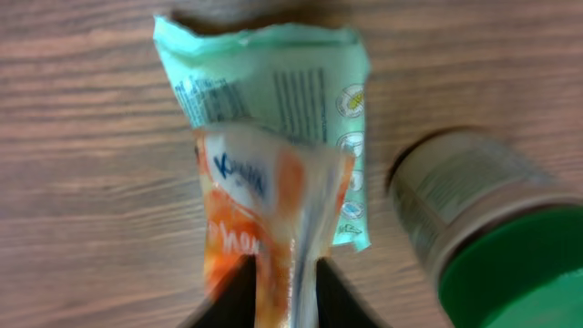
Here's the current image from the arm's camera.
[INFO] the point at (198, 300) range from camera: 20.7 centimeters
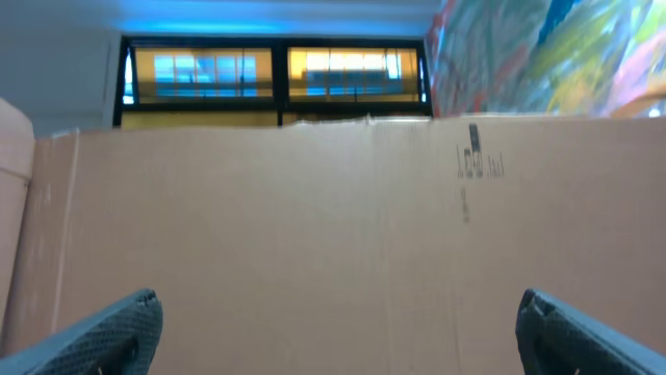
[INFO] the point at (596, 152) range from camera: 79.3 centimeters
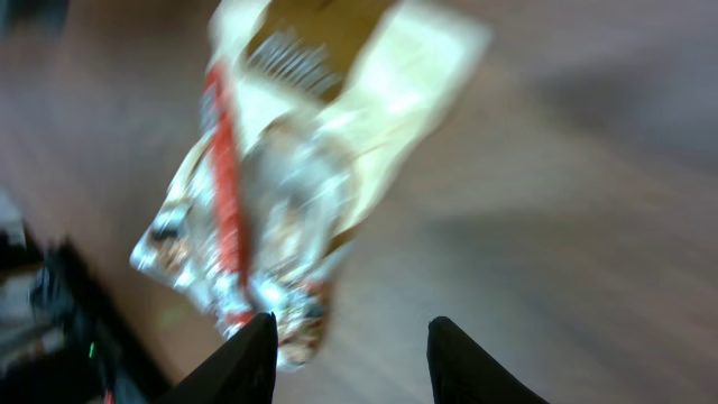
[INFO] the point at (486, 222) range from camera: 17.1 centimeters
